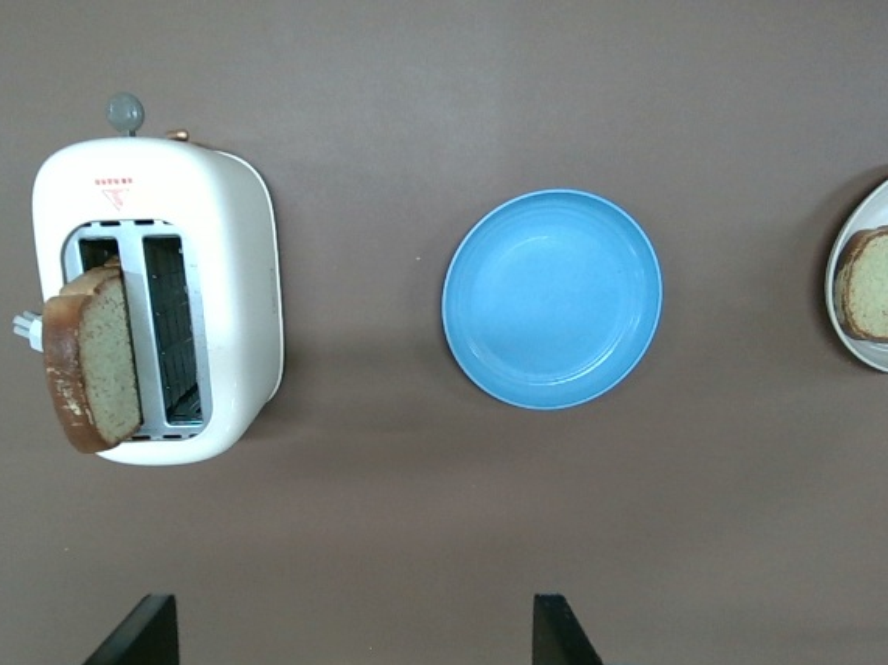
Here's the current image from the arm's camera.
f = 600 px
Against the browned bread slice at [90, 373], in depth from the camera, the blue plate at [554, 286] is farther.
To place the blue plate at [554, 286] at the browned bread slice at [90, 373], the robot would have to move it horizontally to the left in the image.
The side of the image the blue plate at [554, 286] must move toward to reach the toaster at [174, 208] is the left.
